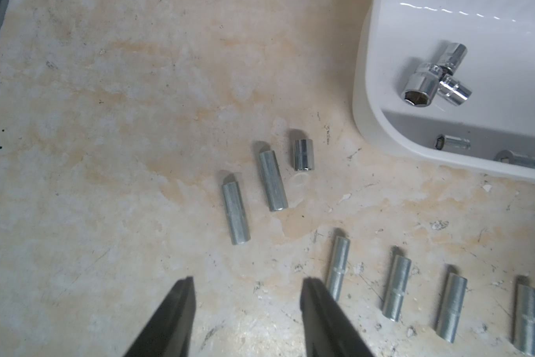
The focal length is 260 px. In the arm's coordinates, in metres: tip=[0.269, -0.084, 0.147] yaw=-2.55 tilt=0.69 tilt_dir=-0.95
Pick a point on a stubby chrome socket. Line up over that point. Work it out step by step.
Stubby chrome socket: pixel (419, 91)
Where the gripper would land: (259, 240)
Gap right in the image ≈ 0.135 m
Gap up in the image ≈ 0.114 m
Image right, in the arm's axes = (cos(yaw), sin(yaw)) = (cos(-2.55), sin(-2.55)) = (-0.830, -0.558)
Image up, in the arm's axes = (-sin(yaw), cos(yaw)) = (0.558, -0.830)
Move = gap right × image right + gap up × image up = 0.135 × (-0.830, -0.558) + 0.114 × (0.558, -0.830) = (-0.048, -0.170) m
New position = tip + move = (0.269, -0.084) + (-0.048, -0.170) = (0.221, -0.254) m
Distance to move = √((-0.048)² + (-0.170)²) = 0.177 m
Lined up before moving (within 0.02 m)? 0.177 ≥ 0.02, so no
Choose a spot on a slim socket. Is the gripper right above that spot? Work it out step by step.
Slim socket: pixel (401, 263)
Where the gripper would land: (259, 240)
Gap right in the image ≈ 0.116 m
Gap up in the image ≈ -0.016 m
Image right, in the arm's axes = (cos(yaw), sin(yaw)) = (cos(-2.55), sin(-2.55)) = (-0.830, -0.558)
Image up, in the arm's axes = (-sin(yaw), cos(yaw)) = (0.558, -0.830)
Move = gap right × image right + gap up × image up = 0.116 × (-0.830, -0.558) + (-0.016) × (0.558, -0.830) = (-0.105, -0.051) m
New position = tip + move = (0.269, -0.084) + (-0.105, -0.051) = (0.164, -0.135) m
Distance to move = √((-0.105)² + (-0.051)²) = 0.117 m
Lined up (within 0.02 m)? 0.117 ≥ 0.02, so no
